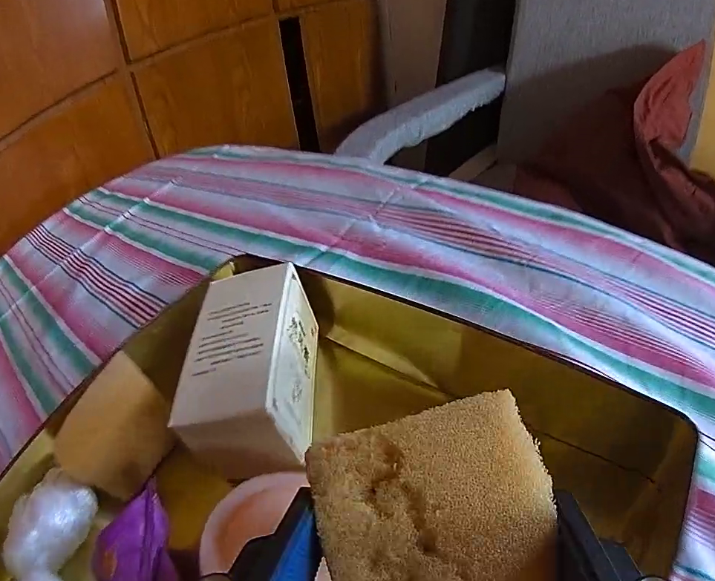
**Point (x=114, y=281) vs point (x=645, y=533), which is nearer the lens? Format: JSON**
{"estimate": "point (x=645, y=533)"}

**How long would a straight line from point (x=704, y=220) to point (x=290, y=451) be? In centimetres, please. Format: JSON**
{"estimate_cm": 51.5}

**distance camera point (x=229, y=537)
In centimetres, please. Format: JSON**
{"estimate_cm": 15.2}

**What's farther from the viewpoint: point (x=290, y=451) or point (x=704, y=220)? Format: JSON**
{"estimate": "point (x=704, y=220)"}

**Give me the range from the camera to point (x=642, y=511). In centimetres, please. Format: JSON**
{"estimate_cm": 15.3}

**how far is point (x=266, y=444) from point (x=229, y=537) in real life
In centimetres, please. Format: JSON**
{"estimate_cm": 4.6}

